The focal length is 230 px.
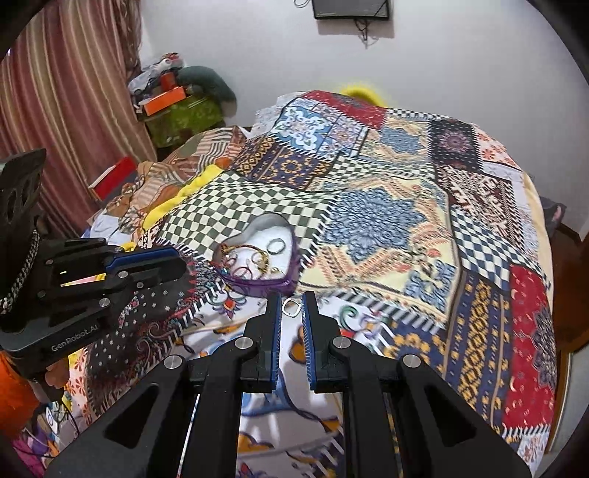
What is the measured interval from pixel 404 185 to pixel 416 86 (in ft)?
3.48

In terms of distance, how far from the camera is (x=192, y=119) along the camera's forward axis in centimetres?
128.7

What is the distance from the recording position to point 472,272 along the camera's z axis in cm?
18.1

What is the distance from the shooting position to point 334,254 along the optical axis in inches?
10.08

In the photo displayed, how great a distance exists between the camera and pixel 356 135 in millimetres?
491

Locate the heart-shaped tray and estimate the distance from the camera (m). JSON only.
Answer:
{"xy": [291, 235], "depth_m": 0.257}

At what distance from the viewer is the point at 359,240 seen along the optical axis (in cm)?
25.6

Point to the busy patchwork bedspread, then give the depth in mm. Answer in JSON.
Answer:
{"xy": [387, 221], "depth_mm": 266}

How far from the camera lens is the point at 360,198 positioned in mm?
299

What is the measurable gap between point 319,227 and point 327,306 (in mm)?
121

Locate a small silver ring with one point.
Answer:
(291, 307)

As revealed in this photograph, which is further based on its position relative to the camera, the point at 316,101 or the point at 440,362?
the point at 316,101

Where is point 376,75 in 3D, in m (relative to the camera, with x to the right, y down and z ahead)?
(0.486, -0.919, 0.918)

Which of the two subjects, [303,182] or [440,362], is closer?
[440,362]

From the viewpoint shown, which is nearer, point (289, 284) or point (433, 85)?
point (289, 284)

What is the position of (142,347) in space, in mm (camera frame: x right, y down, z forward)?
(-165, 119, 202)

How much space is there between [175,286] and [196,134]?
109.7 centimetres

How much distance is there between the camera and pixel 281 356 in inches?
6.32

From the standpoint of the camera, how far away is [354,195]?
30.4 centimetres

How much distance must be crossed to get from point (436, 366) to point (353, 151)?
0.45 metres
